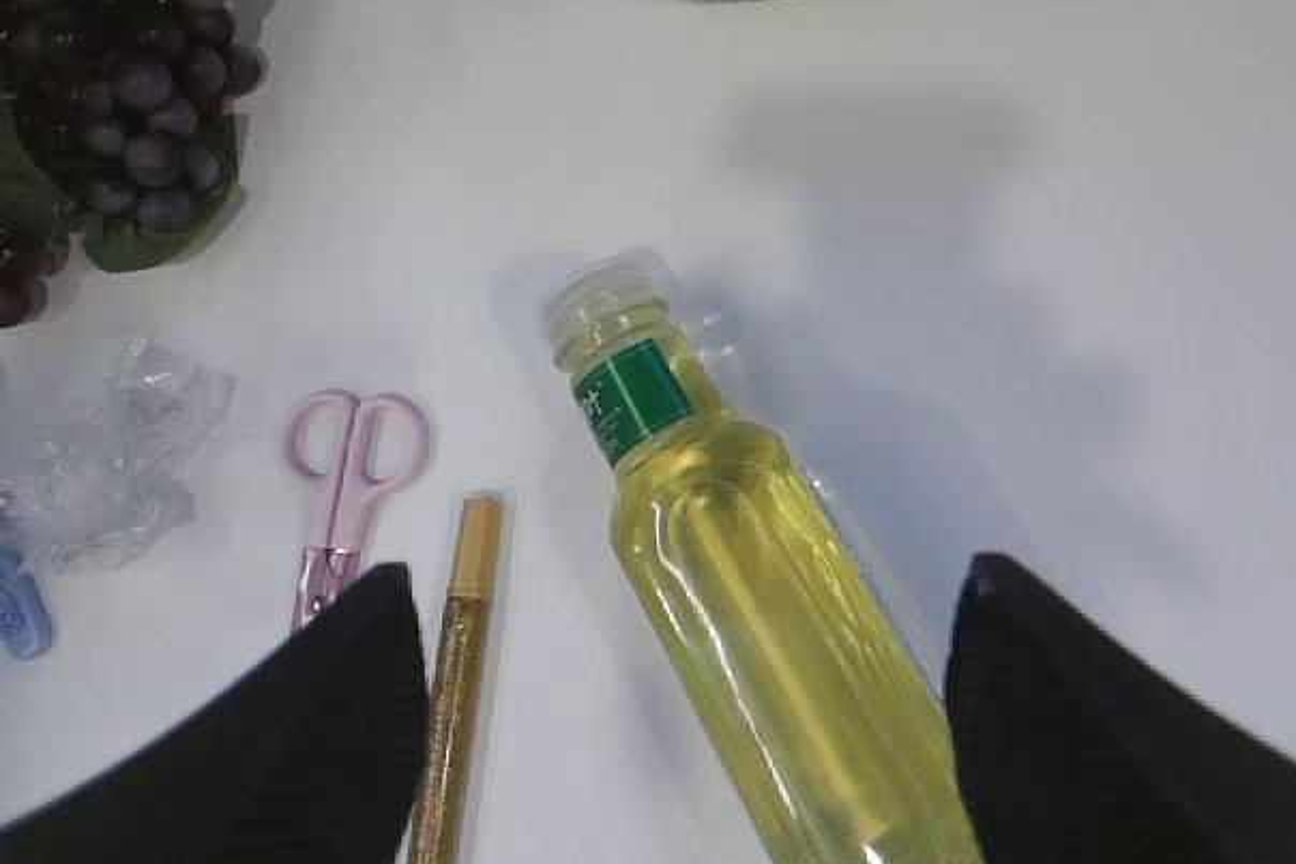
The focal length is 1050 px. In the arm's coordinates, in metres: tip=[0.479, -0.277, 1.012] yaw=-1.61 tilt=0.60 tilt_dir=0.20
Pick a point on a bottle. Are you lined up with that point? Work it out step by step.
Bottle: at (827, 727)
Going straight down, the gripper lands at: (773, 553)
Error right in the picture ≈ 0.014 m
Error up in the picture ≈ -0.044 m
Picture right, in the arm's axes = (cos(yaw), sin(yaw)) = (cos(-1.61), sin(-1.61)) = (-0.039, -0.999)
Picture up, in the arm's axes = (-sin(yaw), cos(yaw)) = (0.999, -0.039)
Move = error right × picture right + error up × picture up = 0.014 × (-0.039, -0.999) + (-0.044) × (0.999, -0.039) = (-0.045, -0.012) m
Goal = tip + move = (0.479, -0.277) + (-0.045, -0.012) = (0.434, -0.289) m
Distance to move = √((-0.045)² + (-0.012)²) = 0.047 m
Lined up (within 0.02 m)? 0.047 ≥ 0.02, so no
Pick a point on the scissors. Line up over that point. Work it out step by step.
Scissors: at (346, 494)
Going straight down, the gripper lands at: (773, 553)
Error right in the picture ≈ -0.149 m
Error up in the picture ≈ 0.020 m
Picture right, in the arm's axes = (cos(yaw), sin(yaw)) = (cos(-1.61), sin(-1.61)) = (-0.039, -0.999)
Picture up, in the arm's axes = (-sin(yaw), cos(yaw)) = (0.999, -0.039)
Move = error right × picture right + error up × picture up = -0.149 × (-0.039, -0.999) + 0.020 × (0.999, -0.039) = (0.026, 0.148) m
Goal = tip + move = (0.479, -0.277) + (0.026, 0.148) = (0.505, -0.129) m
Distance to move = √(0.026² + 0.148²) = 0.150 m
Already lined up (within 0.02 m)? 0.150 ≥ 0.02, so no
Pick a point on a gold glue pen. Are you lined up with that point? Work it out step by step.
Gold glue pen: at (436, 826)
Going straight down, the gripper lands at: (773, 553)
Error right in the picture ≈ -0.108 m
Error up in the picture ≈ -0.082 m
Picture right, in the arm's axes = (cos(yaw), sin(yaw)) = (cos(-1.61), sin(-1.61)) = (-0.039, -0.999)
Picture up, in the arm's axes = (-sin(yaw), cos(yaw)) = (0.999, -0.039)
Move = error right × picture right + error up × picture up = -0.108 × (-0.039, -0.999) + (-0.082) × (0.999, -0.039) = (-0.078, 0.111) m
Goal = tip + move = (0.479, -0.277) + (-0.078, 0.111) = (0.401, -0.166) m
Distance to move = √((-0.078)² + 0.111²) = 0.136 m
Lined up (within 0.02 m)? 0.136 ≥ 0.02, so no
